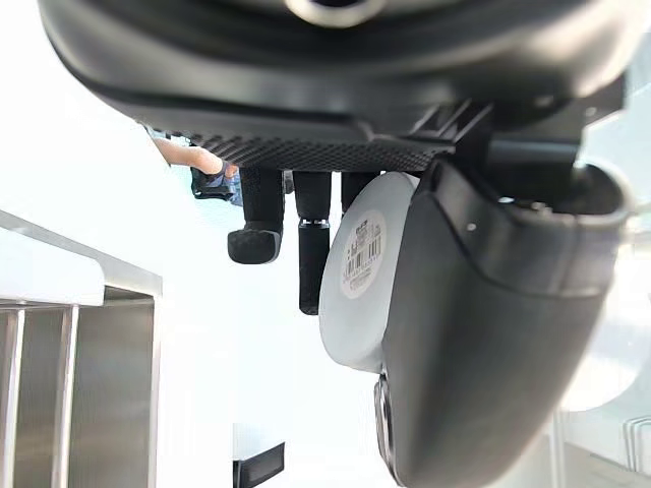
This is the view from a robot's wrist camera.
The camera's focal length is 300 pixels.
1. Checking: how far is the label at (364,254) from my camera right now?
~95 mm
2. Judging from the image, how far is the label at (364,254) from the spot at (312,304)?
~69 mm
3. Which one is closer to the lens, the spot at (28,97) or the spot at (430,293), in this image?
the spot at (430,293)
4. The spot at (536,24) — depth?
~37 mm
